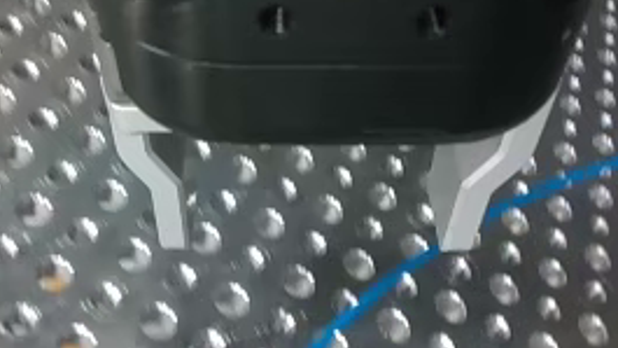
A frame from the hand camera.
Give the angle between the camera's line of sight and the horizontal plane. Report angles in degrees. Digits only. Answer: 47
